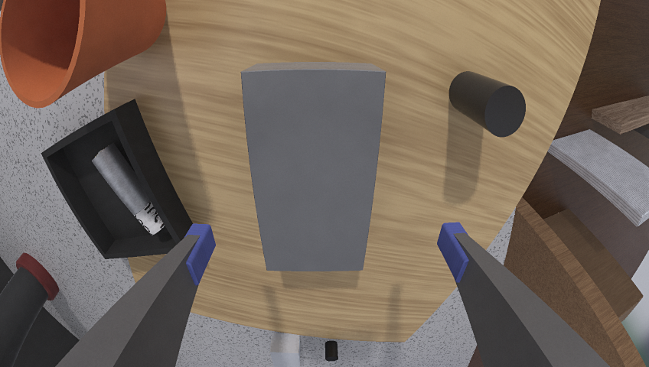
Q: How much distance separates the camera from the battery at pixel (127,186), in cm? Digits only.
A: 15.2
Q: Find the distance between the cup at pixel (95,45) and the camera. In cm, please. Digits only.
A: 6.7
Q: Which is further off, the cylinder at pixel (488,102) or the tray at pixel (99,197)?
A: tray
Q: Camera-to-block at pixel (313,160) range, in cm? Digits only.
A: 13.1
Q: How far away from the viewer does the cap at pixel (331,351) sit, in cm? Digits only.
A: 28.0
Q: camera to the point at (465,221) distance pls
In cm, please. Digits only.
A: 20.0
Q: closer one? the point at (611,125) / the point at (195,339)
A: point at (195,339)
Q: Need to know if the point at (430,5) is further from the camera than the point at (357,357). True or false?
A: false
